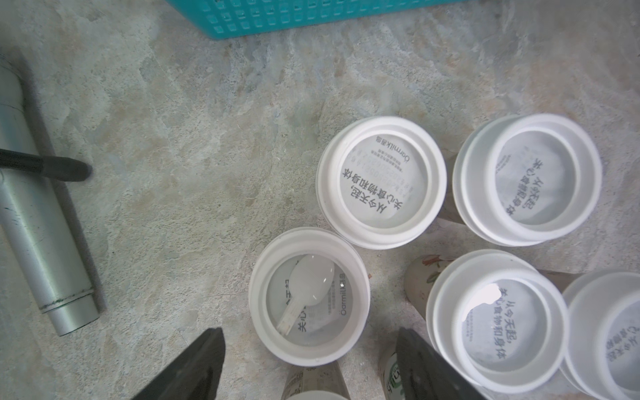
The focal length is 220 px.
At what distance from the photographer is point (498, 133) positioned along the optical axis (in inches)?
4.87

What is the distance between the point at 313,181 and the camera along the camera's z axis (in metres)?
0.20

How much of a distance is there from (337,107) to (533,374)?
20.4 centimetres

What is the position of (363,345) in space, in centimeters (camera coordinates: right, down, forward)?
(4.5, 11.1, 19.3)

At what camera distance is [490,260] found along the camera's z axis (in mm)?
127

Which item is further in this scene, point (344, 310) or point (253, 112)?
point (253, 112)

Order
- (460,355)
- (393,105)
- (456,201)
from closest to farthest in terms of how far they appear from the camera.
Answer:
(460,355), (456,201), (393,105)

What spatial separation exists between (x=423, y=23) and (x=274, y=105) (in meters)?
0.14

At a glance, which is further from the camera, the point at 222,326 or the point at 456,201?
the point at 222,326

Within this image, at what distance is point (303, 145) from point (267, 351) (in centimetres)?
17.1

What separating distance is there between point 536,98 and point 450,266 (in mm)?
173

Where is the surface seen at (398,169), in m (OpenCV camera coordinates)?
(0.050, -0.021, 0.129)

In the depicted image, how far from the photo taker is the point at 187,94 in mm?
195

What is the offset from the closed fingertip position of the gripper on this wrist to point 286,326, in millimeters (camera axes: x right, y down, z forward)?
(-15, 12, 32)

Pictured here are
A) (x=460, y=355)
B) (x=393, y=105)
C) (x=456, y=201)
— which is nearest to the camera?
(x=460, y=355)

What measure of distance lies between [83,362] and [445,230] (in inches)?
13.18

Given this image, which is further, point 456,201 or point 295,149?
point 295,149

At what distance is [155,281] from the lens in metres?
0.20

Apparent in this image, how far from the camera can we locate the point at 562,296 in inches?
5.19

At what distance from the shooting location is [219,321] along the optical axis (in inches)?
7.69

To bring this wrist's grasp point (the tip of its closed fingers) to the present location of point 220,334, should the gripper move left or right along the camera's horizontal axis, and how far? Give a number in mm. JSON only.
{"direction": "left", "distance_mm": 37}

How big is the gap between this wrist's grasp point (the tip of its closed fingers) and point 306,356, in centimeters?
3.8

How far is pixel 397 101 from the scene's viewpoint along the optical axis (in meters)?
0.19

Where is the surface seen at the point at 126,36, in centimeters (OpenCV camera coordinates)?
(-16.2, -14.1, 19.5)

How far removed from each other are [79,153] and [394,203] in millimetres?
263

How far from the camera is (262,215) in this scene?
0.641ft

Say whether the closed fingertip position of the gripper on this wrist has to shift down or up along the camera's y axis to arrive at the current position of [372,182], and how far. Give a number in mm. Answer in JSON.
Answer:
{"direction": "up", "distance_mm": 64}
